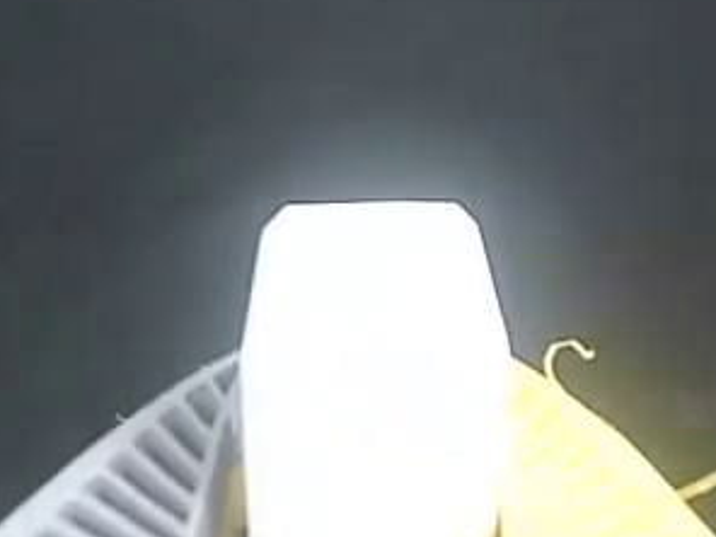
<question>I'd like to know the distance between the point at (429,286) and the white block @ (373,477). (in centimetres) Roughly is fine.</question>
<answer>2</answer>
<question>hey which is further back, the point at (216,168) or the white block @ (373,477)</question>
<answer>point at (216,168)</answer>
<question>what is distance of the point at (1,95) to the camera
(in centimetres) Roughly is fine.</question>
<answer>24</answer>
<question>Where along the depth axis is the point at (214,245), counting from the camera? (in centimetres) Roughly is fine.</question>
<answer>26</answer>
<question>Roughly how far is the point at (216,168) from the point at (214,245) in the actual scene? (in centimetres) Roughly is fine.</question>
<answer>2</answer>
<question>What's the distance between the point at (257,209) and the point at (390,475)? (in centimetres) Roughly is fine.</question>
<answer>16</answer>
<question>I want to know how far the point at (257,209) is from the camera. (in centimetres) Roughly is fine.</question>
<answer>26</answer>
<question>How far is the point at (390,475) from me, looking through this camera? (in centimetres) Roughly is fine.</question>
<answer>10</answer>
